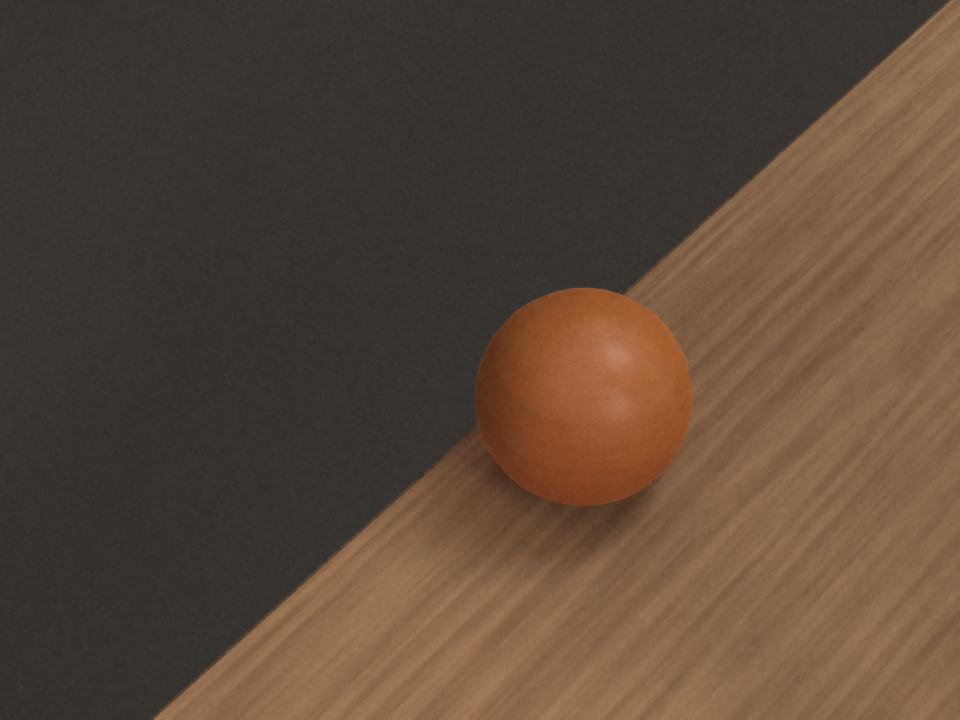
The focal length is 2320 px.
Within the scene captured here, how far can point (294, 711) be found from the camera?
0.67 meters

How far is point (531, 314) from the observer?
2.285 feet

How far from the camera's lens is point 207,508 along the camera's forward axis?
1021 millimetres

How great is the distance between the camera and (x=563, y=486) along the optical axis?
0.69 meters

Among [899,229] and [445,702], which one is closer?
[445,702]

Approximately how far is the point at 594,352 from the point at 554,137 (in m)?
0.45

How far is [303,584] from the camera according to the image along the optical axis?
0.70 metres

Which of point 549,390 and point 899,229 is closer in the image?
point 549,390

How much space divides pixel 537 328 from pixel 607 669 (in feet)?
0.34

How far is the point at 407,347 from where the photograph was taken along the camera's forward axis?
1.10 metres

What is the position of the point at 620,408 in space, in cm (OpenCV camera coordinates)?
(4.1, 1.4, 67.9)

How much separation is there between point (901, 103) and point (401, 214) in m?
0.26

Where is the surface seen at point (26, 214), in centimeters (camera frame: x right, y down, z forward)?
(-16.0, -5.1, 82.2)

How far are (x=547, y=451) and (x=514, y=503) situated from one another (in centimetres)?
4.5

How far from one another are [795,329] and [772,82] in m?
0.55

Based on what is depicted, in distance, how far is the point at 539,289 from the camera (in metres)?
1.19

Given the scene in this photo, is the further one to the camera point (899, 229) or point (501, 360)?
point (899, 229)

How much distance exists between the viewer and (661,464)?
69.8 centimetres

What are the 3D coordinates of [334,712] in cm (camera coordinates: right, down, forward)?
(-4.2, 10.1, 66.7)

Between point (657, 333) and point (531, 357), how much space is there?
4.0cm

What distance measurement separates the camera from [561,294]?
701 mm
